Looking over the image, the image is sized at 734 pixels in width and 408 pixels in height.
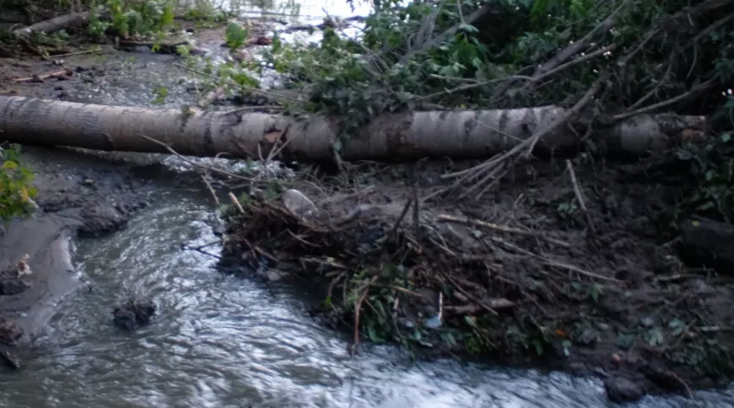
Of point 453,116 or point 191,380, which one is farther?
point 453,116

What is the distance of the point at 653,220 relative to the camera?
6730 millimetres

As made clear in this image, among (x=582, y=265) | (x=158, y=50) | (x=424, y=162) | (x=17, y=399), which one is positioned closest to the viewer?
(x=17, y=399)

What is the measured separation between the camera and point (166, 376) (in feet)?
18.2

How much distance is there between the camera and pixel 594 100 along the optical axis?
23.6 ft

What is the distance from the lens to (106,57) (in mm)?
11029

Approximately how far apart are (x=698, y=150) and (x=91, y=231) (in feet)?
12.7

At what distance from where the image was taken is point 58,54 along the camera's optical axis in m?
11.0

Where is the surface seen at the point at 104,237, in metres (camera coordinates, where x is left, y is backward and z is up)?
(1.73, -7.10, -0.22)

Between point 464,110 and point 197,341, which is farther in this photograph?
point 464,110

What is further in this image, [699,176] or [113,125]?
[113,125]

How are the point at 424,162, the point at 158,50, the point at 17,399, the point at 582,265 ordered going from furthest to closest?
the point at 158,50, the point at 424,162, the point at 582,265, the point at 17,399

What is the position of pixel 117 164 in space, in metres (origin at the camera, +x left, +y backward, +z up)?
(1.93, -8.27, 0.31)

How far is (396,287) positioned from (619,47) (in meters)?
2.49

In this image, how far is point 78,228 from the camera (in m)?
7.07

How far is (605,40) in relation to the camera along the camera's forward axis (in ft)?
24.8

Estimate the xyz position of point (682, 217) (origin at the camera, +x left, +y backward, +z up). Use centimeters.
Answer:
(-186, -659, -7)

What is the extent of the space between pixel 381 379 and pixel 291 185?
2089 millimetres

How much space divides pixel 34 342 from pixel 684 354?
3.43 meters

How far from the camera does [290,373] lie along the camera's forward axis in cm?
567

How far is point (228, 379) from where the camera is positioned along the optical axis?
5.56 meters

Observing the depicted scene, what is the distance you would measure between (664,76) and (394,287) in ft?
7.70

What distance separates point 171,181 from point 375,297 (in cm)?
252
